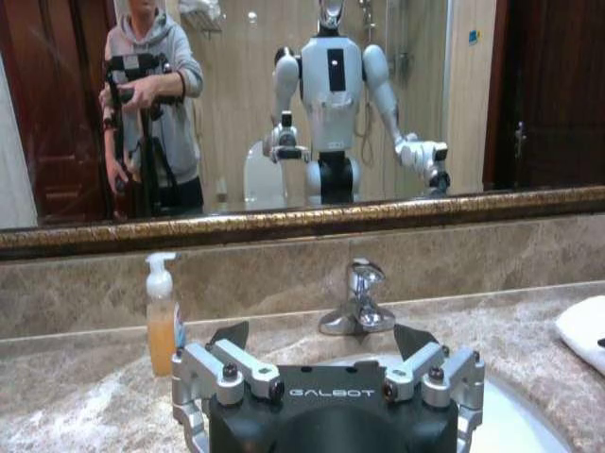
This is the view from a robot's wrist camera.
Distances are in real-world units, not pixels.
Q1. How far is the point at <182, 98> from the point at <408, 299>?
A1. about 0.761 meters

Q2. If I drew a straight line from the point at <414, 268> to the point at <464, 79>, how long would it be?
A2. about 1.494 meters

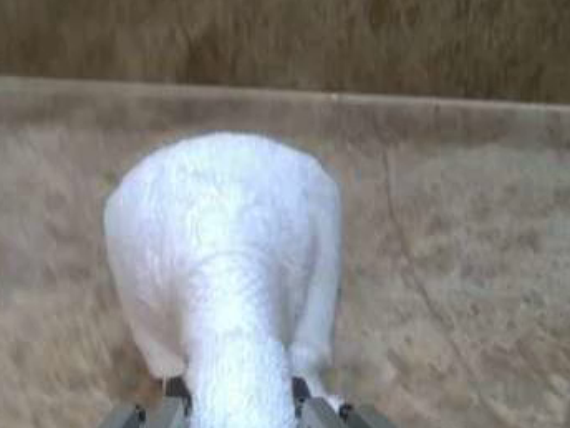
Q3. How far is the towel near <226, 249> from the point at <188, 395>?
A3. about 0.045 meters

Q4. If I drew a straight line from the point at <463, 284> to the point at <130, 19>, how long would it be?
A4. about 0.260 meters

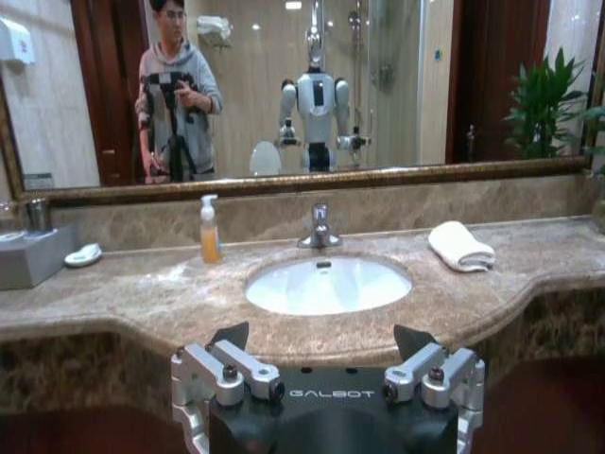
Q5. How far is the point at <56, 180> from the point at <129, 215>?
A5. about 0.496 meters

Q6. If I drew a straight line from the point at <68, 157> to the point at <381, 221>, how long would it be?
A6. about 1.188 meters

